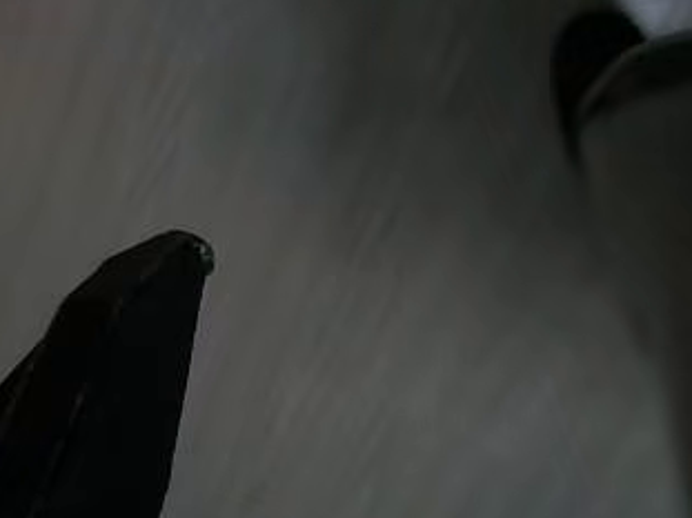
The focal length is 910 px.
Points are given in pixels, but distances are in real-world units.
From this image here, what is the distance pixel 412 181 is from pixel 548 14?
141mm

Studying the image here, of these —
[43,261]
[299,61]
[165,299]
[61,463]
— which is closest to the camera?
[61,463]

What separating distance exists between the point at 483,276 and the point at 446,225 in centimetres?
4.5

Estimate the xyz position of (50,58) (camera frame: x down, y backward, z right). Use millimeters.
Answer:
(-131, -597, -192)

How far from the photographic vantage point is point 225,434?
0.702 m

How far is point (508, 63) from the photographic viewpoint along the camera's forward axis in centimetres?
57.1

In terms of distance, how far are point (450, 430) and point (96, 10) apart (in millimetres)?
380

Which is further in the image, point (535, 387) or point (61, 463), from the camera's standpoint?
point (535, 387)

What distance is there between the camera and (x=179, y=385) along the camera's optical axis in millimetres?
104

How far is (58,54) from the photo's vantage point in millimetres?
595

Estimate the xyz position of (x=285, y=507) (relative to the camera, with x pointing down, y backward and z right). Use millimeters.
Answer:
(188, -721, -44)

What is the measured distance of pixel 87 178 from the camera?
2.093 ft

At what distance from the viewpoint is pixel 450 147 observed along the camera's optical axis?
1.950ft

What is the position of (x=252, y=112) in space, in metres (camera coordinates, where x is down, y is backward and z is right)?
(-0.097, -0.598, -0.061)

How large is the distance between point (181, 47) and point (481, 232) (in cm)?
23.1

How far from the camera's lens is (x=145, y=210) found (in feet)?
2.105

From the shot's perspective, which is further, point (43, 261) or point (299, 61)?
point (43, 261)

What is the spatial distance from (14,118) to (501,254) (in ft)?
1.110

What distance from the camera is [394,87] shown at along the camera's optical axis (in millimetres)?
586

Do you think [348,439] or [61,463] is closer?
[61,463]

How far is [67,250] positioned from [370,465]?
0.270 meters

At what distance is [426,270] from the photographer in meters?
0.627

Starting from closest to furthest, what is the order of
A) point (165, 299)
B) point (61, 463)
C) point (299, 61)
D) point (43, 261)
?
point (61, 463) < point (165, 299) < point (299, 61) < point (43, 261)
